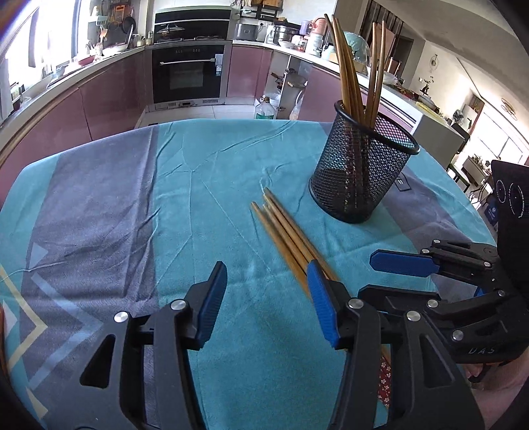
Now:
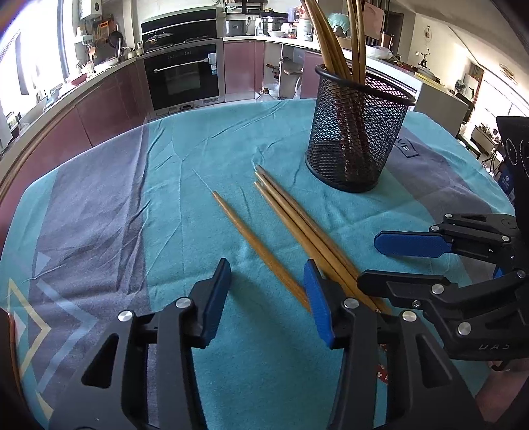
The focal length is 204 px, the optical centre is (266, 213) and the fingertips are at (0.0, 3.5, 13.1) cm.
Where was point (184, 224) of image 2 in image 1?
[195, 238]
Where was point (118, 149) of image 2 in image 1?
[125, 147]
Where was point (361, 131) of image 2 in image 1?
[365, 169]
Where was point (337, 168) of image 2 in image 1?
[338, 199]
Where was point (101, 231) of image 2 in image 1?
[107, 233]
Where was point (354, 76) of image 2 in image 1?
[367, 116]
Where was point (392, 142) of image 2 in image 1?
[391, 182]
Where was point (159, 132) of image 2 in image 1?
[169, 136]
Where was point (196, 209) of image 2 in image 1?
[206, 224]
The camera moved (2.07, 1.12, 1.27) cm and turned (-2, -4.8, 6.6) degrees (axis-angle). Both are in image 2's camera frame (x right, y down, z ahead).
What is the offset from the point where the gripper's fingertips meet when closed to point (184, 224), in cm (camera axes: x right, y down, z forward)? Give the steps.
Same point in image 1: (195, 238)
Lens distortion: small
Without the rotation = (195, 238) rotated by (2, 4.8, -6.6) degrees = (217, 237)
Parallax in x = 217 - 184 = 33 px
Pixels from centre = 217 - 266 = -49 px
Depth = (focal length × move right - pixels from centre × move ahead) / parallax = (204 × 2.07 - (-49) × 1.27) / 33 = (422.28 - (-62.23)) / 33 = 484.51 / 33 = 14.7 cm
Right of the camera ≈ -6.3 cm
Down from the camera ≈ 0.9 cm
Offset = (right, down, depth) - fingertips = (-6.3, 0.9, 14.7) - (0.0, 3.5, 13.1) = (-6.3, -2.6, 1.6) cm
Between the fingers? no
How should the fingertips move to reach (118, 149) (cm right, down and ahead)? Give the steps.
Same point in image 1: (125, 147)
Lens distortion: too large to triangulate
Estimated depth ≈ 19.7 cm
Right of the camera ≈ -18.6 cm
Down from the camera ≈ -8.0 cm
Offset = (right, down, depth) - fingertips = (-18.6, -8.0, 19.7) - (0.0, 3.5, 13.1) = (-18.6, -11.5, 6.6) cm
Between the fingers? no
